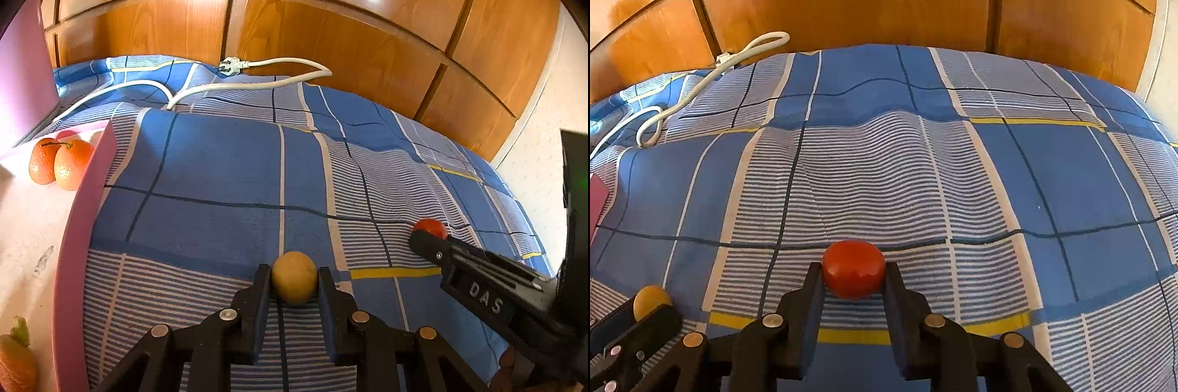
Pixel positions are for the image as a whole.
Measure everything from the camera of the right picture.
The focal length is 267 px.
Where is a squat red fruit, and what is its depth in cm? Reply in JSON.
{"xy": [854, 274], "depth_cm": 10.8}
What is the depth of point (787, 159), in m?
0.183
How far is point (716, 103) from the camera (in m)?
0.255
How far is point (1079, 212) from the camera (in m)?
0.127
